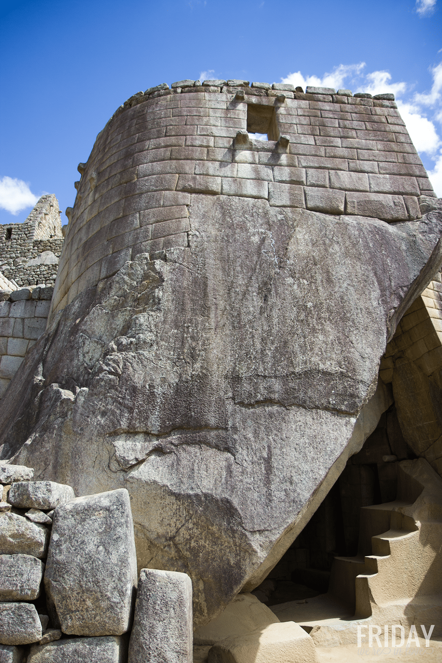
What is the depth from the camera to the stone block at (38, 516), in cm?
236.7
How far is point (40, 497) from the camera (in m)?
2.395
